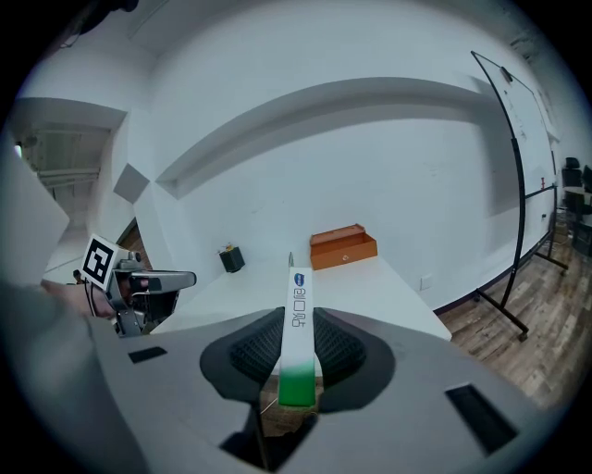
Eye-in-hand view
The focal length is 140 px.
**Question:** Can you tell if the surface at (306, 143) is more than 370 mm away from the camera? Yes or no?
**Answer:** Yes

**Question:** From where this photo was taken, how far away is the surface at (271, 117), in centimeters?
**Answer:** 60.1 cm

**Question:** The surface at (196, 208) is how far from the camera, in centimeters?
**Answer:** 85.0 cm

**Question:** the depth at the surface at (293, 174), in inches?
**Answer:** 28.1 in

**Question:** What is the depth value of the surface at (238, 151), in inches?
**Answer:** 28.3 in

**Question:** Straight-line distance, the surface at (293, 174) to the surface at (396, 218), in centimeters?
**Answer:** 62.4 cm

